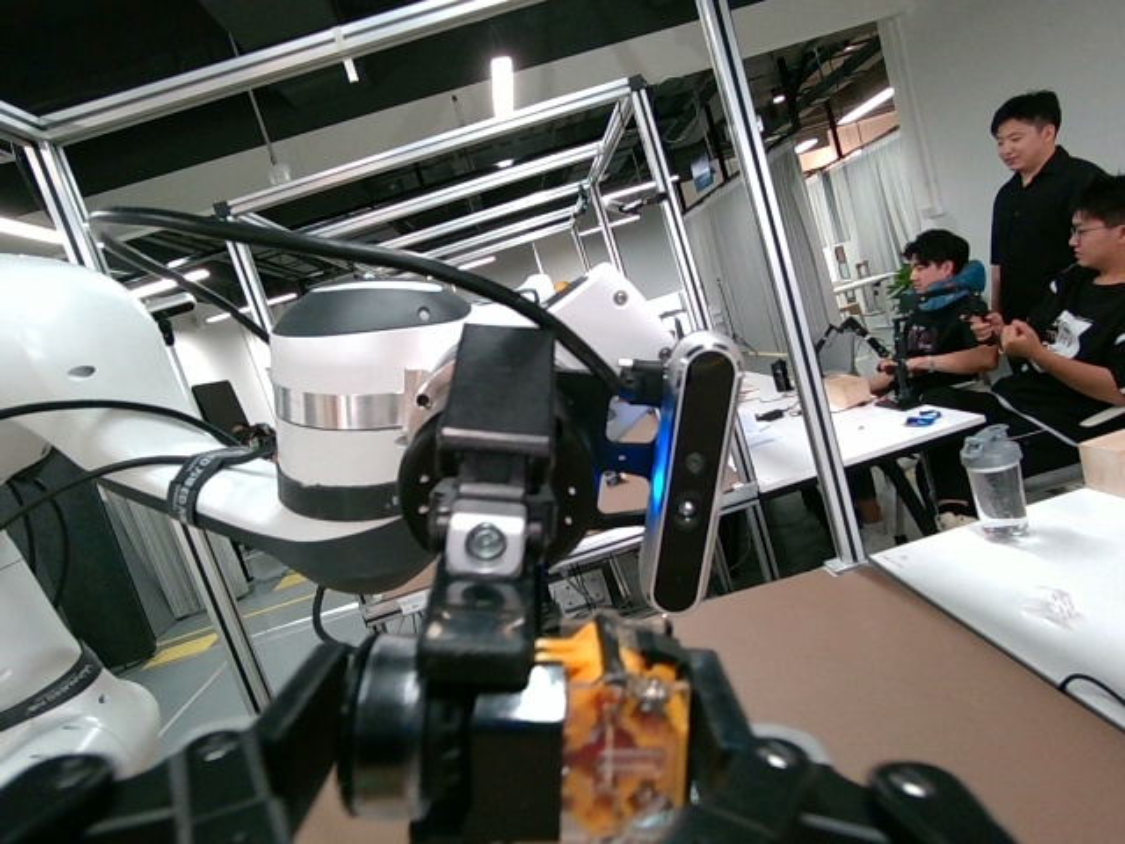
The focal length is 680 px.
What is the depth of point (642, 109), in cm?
187.4
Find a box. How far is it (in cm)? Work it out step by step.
Location: (1099, 473)
Opposite edges: (1102, 436), (1102, 489)
Span in pixels = 489 - 436 = 53 px
True span ~ 10.1 cm
Distance from the camera = focal length * true span / span in pixels = 680 * 10.1 / 53 = 129.6 cm
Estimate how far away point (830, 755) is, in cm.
83.3
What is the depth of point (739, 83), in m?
1.177
